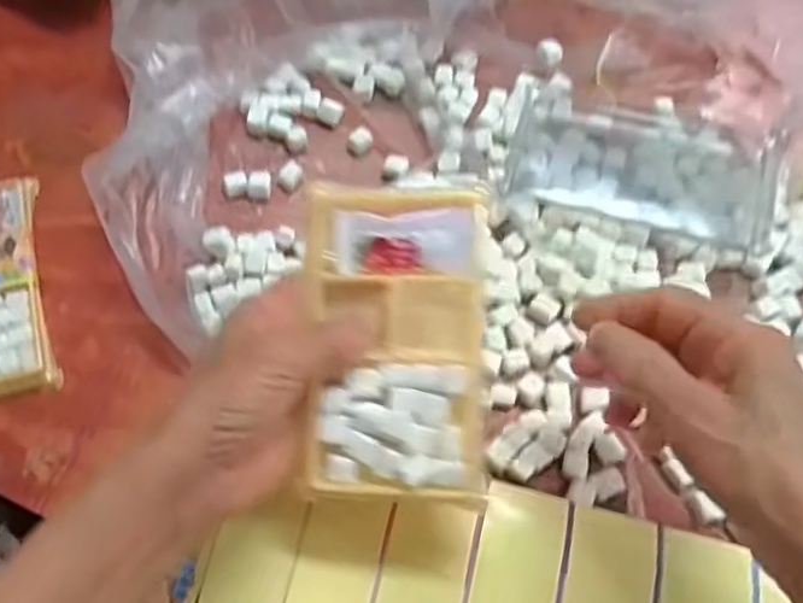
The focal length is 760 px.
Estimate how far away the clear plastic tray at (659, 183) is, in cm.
44.0
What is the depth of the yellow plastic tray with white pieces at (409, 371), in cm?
32.7
